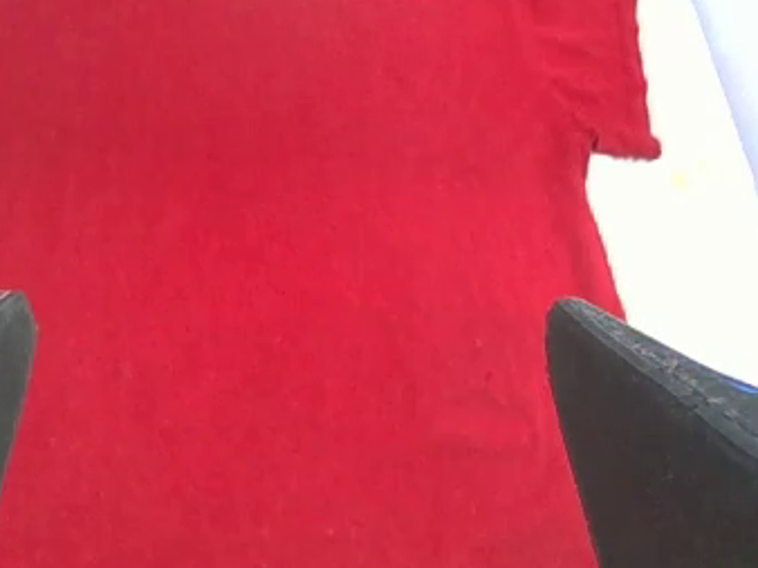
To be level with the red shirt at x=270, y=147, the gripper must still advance 26.9 centimetres.
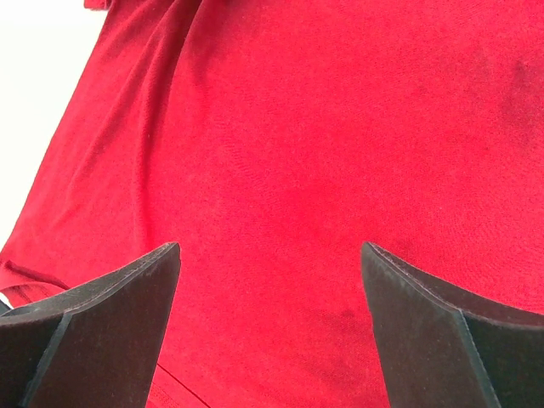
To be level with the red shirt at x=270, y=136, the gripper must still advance 12.6 centimetres.
